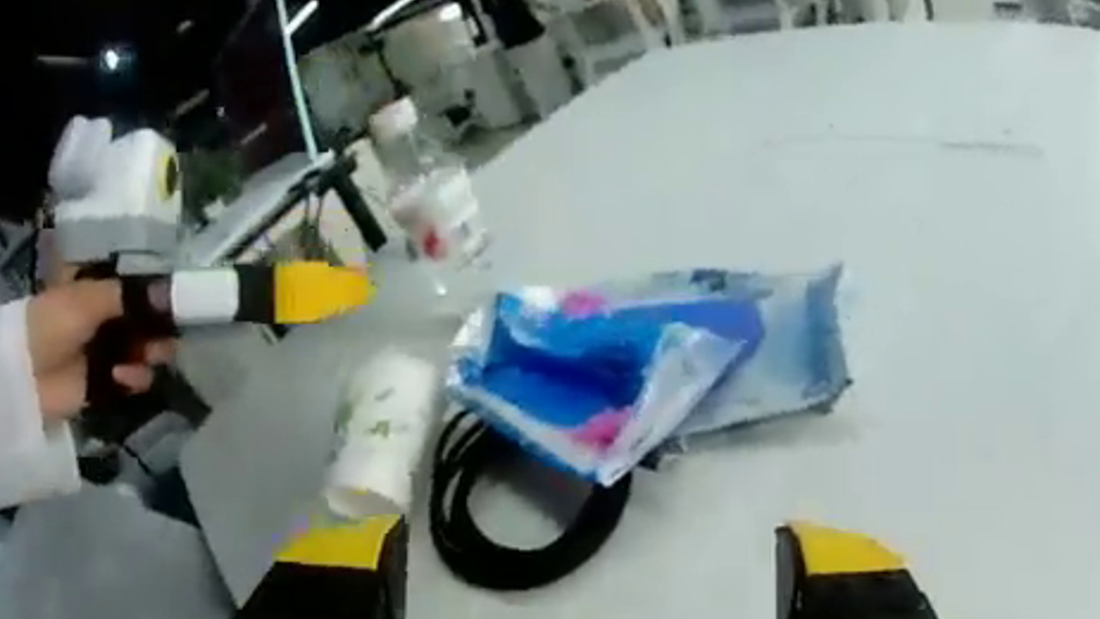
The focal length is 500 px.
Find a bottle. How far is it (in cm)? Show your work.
Pixel: (432, 201)
Edge pixels: (391, 214), (468, 171)
Size in the image = √((468 - 391)² + (214 - 171)²) = 88 px
True size ≈ 6.4 cm
Distance from the camera = focal length · true size / size in the image = 500 · 6.4 / 88 = 36.4 cm
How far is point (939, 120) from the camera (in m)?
0.388
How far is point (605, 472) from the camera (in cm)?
18.8
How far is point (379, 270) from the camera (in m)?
0.573
